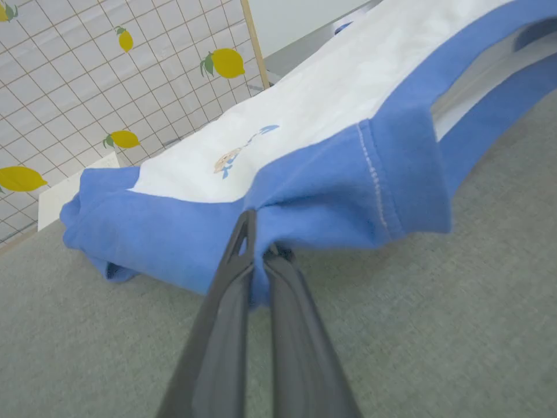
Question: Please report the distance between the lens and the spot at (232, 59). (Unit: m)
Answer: 0.728 m

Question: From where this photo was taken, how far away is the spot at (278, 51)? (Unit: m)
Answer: 1.007 m

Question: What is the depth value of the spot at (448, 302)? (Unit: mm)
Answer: 142 mm

